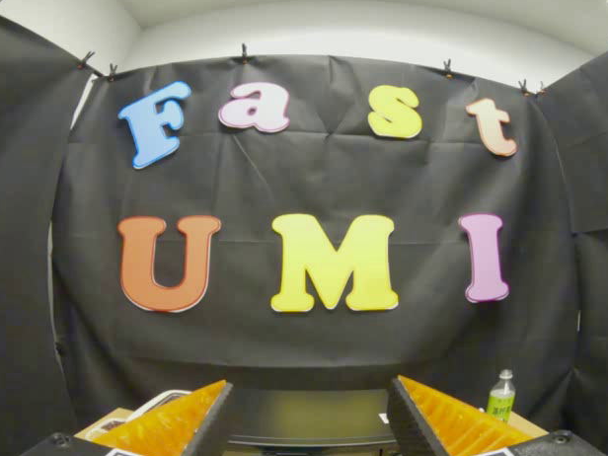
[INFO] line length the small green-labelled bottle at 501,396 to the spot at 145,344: 35.6 in
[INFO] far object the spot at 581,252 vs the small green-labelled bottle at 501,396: the spot at 581,252
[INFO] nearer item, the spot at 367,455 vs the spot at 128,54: the spot at 367,455
